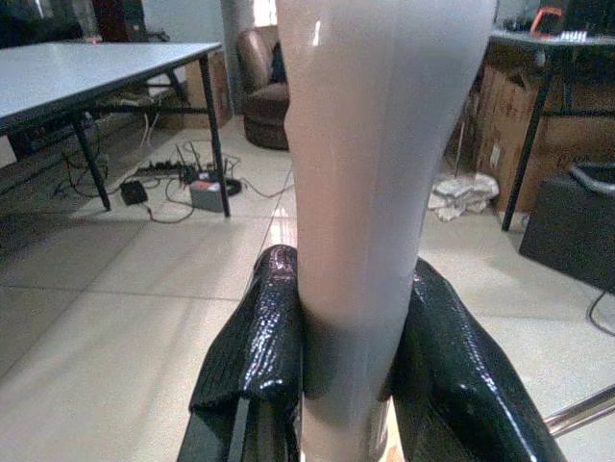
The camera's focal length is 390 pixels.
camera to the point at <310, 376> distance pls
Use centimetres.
About 6.9 centimetres

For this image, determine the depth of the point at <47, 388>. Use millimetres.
About 905 millimetres

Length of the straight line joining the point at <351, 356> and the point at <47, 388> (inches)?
About 43.2 inches

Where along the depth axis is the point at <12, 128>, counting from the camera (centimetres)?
About 59.3 centimetres

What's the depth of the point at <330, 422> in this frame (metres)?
About 0.079 metres

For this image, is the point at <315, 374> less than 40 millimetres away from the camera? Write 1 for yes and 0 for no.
0

